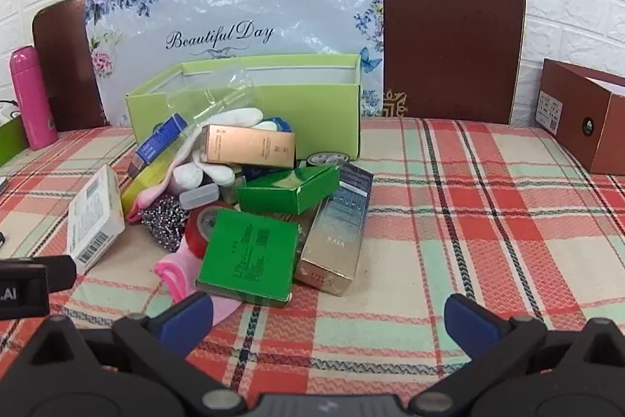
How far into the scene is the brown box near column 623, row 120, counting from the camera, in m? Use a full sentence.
From the lens, the brown box near column 623, row 120 is about 0.324 meters away.
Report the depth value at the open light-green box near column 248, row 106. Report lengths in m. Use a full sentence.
The distance from the camera to the open light-green box near column 248, row 106 is 0.339 meters.
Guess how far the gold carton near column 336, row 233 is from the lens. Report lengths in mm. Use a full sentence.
The gold carton near column 336, row 233 appears at a camera distance of 268 millimeters.
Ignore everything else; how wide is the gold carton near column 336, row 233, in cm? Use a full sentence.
The span of the gold carton near column 336, row 233 from edge to edge is 3.9 centimeters.
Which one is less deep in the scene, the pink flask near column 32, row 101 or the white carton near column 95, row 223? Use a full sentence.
The nearer to the camera, of the pink flask near column 32, row 101 and the white carton near column 95, row 223, is the white carton.
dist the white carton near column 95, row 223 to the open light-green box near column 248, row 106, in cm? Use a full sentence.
Measured in 3D, the distance from the white carton near column 95, row 223 to the open light-green box near column 248, row 106 is 18.2 centimeters.
